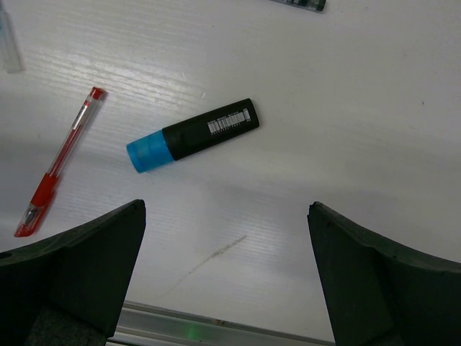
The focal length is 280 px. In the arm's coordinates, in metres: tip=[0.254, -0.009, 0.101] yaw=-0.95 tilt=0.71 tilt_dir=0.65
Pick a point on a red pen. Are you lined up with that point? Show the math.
Red pen: at (62, 159)
Going straight down, the gripper lands at: (233, 177)
Gap right in the image ≈ -0.144 m
Gap up in the image ≈ 0.014 m
Image right, in the arm's axes = (cos(yaw), sin(yaw)) = (cos(-0.95), sin(-0.95)) = (0.582, -0.813)
Image up, in the arm's axes = (-sin(yaw), cos(yaw)) = (0.813, 0.582)
Move = gap right × image right + gap up × image up = -0.144 × (0.582, -0.813) + 0.014 × (0.813, 0.582) = (-0.072, 0.125) m
New position = tip + move = (0.254, -0.009) + (-0.072, 0.125) = (0.182, 0.116) m
Distance to move = √((-0.072)² + 0.125²) = 0.144 m
Lined up (within 0.02 m)? 0.144 ≥ 0.02, so no
